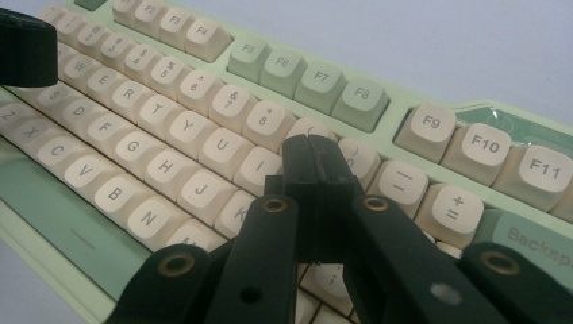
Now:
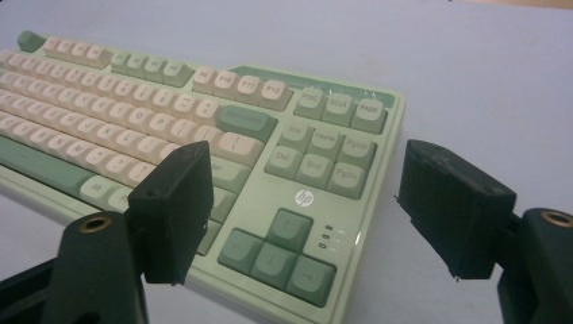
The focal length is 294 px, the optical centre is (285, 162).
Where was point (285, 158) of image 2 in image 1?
out of view
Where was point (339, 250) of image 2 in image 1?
out of view
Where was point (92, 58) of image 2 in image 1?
[196, 41]
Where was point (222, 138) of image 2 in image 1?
hidden
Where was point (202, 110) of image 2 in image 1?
[445, 209]
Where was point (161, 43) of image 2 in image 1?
[278, 16]
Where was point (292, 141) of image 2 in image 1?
out of view
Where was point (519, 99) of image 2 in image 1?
out of view
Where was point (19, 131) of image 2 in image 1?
[74, 177]
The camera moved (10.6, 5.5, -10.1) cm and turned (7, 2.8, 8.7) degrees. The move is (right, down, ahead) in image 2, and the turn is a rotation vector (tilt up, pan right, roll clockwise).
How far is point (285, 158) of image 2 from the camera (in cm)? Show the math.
Match in image 1: out of view, so can't triangulate
Depth by eye ~ 16.8 cm
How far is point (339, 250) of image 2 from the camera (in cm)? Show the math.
Match in image 1: out of view, so can't triangulate
Depth by eye ~ 14.3 cm
